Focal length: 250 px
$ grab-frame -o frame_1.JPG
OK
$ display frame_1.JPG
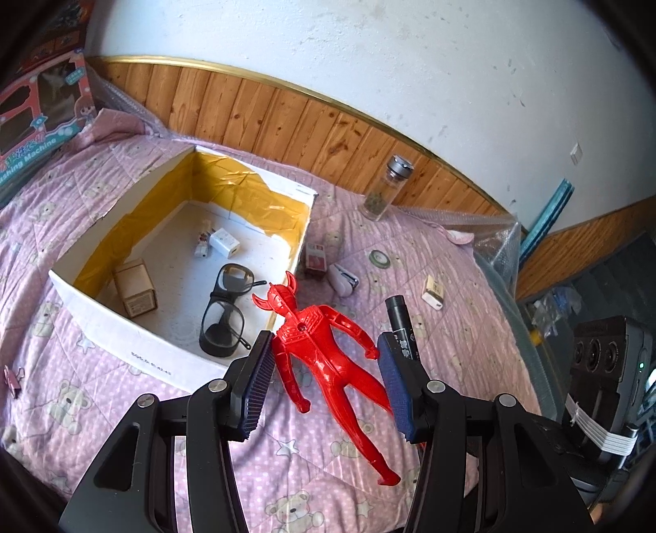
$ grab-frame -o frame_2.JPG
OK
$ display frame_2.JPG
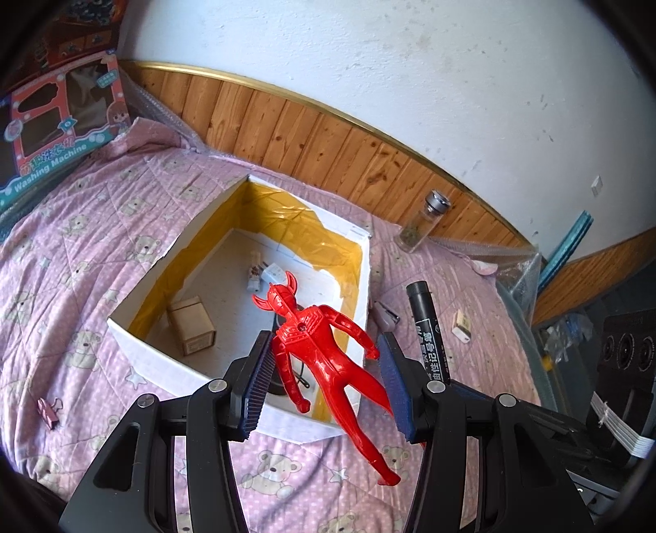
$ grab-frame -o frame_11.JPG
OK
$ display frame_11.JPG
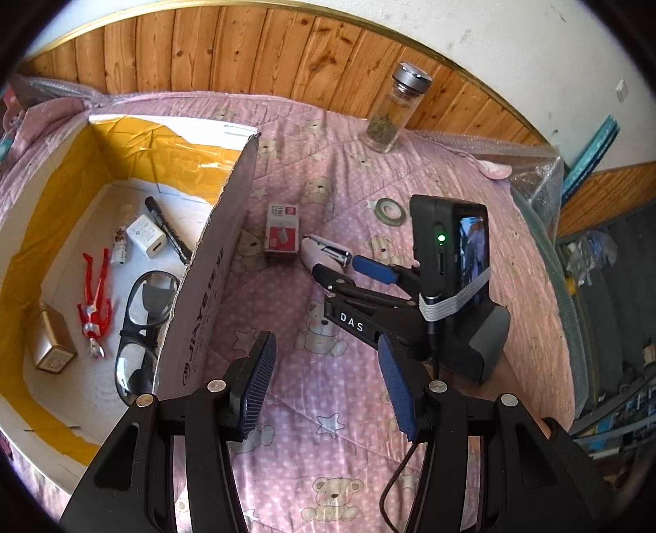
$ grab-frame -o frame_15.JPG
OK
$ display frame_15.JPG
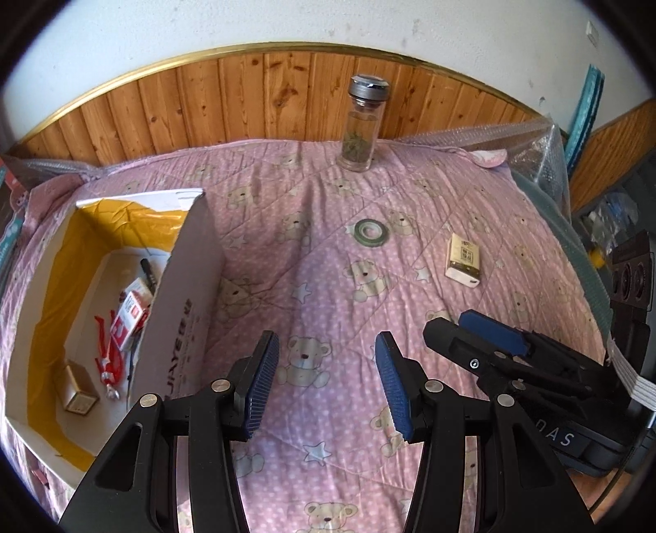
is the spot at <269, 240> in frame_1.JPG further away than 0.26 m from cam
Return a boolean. true
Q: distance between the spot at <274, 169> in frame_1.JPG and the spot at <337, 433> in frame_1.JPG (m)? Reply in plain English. I get 0.621 m.
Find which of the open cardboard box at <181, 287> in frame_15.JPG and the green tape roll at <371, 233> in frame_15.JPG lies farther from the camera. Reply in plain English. The green tape roll.
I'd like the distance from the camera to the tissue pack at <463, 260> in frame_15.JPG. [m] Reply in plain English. Maybe 0.330 m.
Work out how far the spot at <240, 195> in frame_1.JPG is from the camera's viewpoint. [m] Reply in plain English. About 0.402 m.
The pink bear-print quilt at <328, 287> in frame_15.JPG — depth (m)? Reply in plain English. It's 0.316 m away.
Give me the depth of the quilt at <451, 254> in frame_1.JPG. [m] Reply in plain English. The quilt at <451, 254> in frame_1.JPG sits about 0.796 m away.
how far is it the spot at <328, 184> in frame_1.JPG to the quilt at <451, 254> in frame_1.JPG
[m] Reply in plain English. It comes to 0.479 m.
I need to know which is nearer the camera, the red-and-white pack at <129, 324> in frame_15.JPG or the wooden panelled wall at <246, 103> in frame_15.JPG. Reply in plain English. The red-and-white pack, by the look of it.
